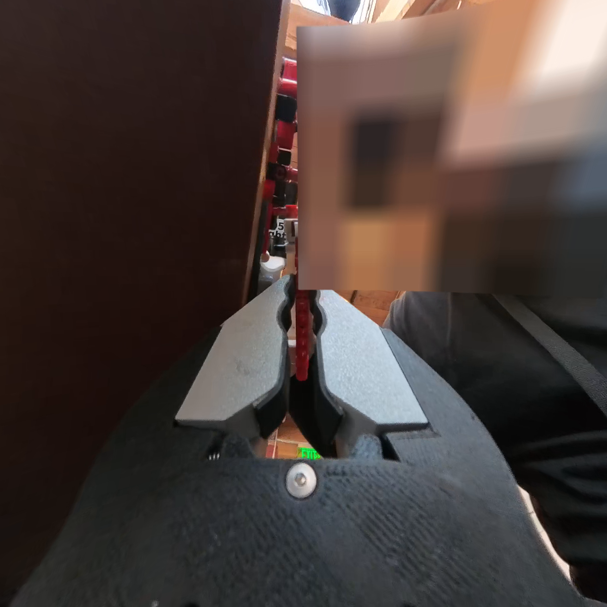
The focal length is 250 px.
<question>Can you tell if pixel [297, 420] is closer to the camera than pixel [257, 119]? (Y/N)</question>
<answer>N.</answer>
<question>Can you tell if pixel [591, 555] is closer to the camera than pixel [52, 232]? (Y/N)</question>
<answer>N.</answer>
<question>Can you tell if pixel [80, 266] is closer to the camera than pixel [19, 524]? (Y/N)</question>
<answer>Y.</answer>
<question>For this image, determine the depth of pixel [102, 297].</question>
<answer>10.0 cm.</answer>
